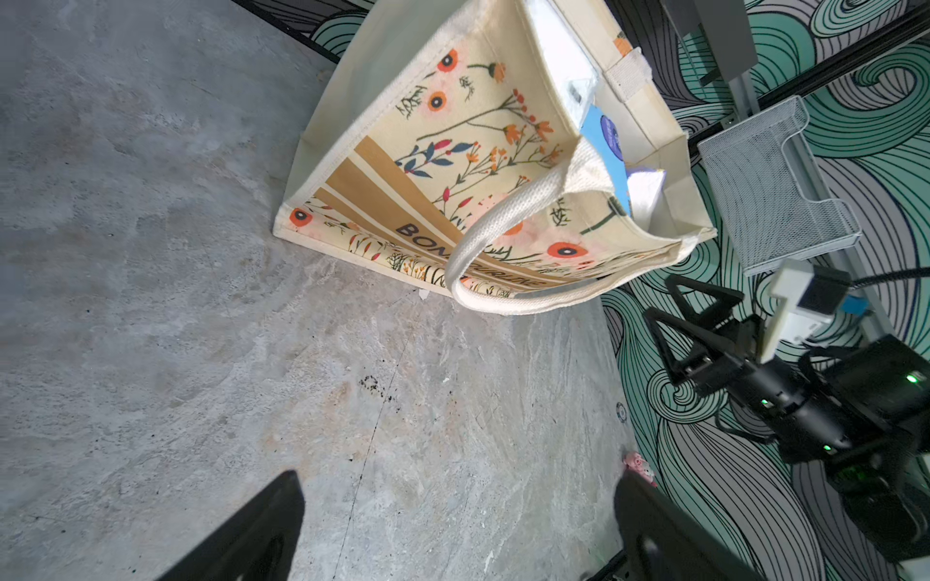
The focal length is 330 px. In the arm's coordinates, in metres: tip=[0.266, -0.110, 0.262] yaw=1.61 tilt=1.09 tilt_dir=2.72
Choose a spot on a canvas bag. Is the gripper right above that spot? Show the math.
Canvas bag: at (450, 184)
Spot straight below the gripper: (261, 471)
Error right in the picture ≈ 0.049 m
Error up in the picture ≈ 0.185 m
Picture right, in the arm's axes = (cos(yaw), sin(yaw)) = (cos(1.61), sin(1.61)) = (-0.039, 0.999)
Picture up, in the arm's axes = (-sin(yaw), cos(yaw)) = (-0.999, -0.039)
Move = error right × picture right + error up × picture up = 0.049 × (-0.039, 0.999) + 0.185 × (-0.999, -0.039) = (-0.187, 0.042) m
Goal = tip + move = (0.266, -0.110) + (-0.187, 0.042) = (0.079, -0.068) m
Distance to move = √((-0.187)² + 0.042²) = 0.192 m
Lined up (within 0.02 m)? 0.192 ≥ 0.02, so no
